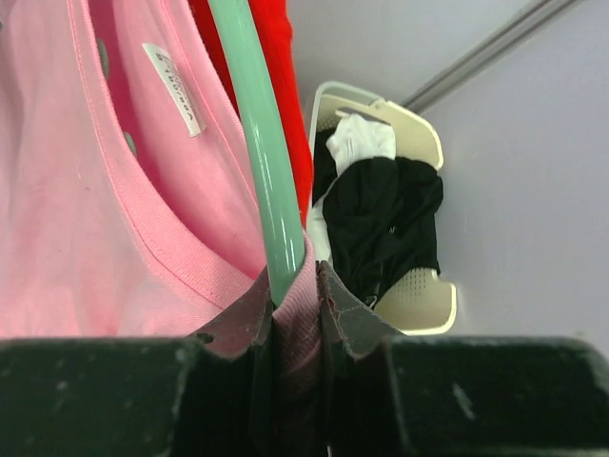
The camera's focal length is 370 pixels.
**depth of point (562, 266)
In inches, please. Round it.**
18 in

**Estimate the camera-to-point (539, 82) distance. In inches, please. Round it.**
21 in

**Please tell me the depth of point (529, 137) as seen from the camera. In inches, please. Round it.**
21 in

